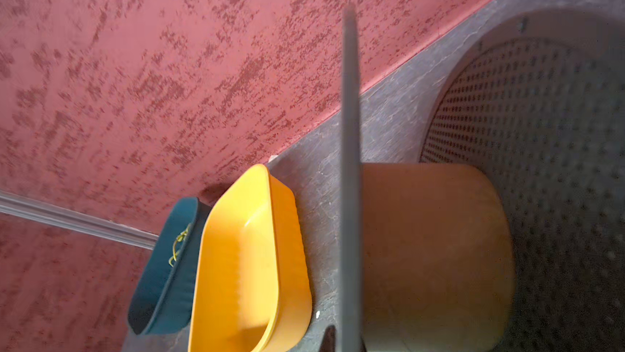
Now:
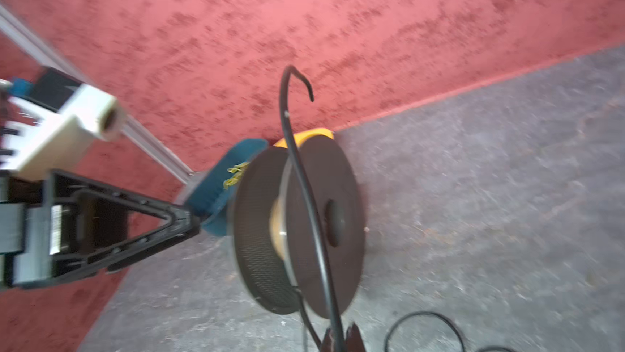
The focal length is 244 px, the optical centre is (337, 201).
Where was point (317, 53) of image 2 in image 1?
[206, 75]
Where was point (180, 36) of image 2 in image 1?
[45, 116]
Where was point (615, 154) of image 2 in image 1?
out of view
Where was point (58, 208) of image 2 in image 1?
moved
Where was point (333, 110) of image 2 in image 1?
[264, 133]
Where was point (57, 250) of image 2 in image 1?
moved
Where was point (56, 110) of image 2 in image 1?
moved
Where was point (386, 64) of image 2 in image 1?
[299, 57]
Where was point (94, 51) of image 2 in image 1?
out of view
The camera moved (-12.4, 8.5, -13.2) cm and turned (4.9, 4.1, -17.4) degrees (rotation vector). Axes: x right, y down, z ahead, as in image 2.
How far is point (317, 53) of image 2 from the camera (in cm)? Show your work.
Match in image 1: (206, 75)
Lens distortion: small, but non-square pixels can throw off triangulation
Depth ≈ 50.0 cm
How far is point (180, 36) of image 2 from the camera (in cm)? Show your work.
Match in image 1: (45, 116)
Lens distortion: small, but non-square pixels can throw off triangulation
Depth ≈ 51.9 cm
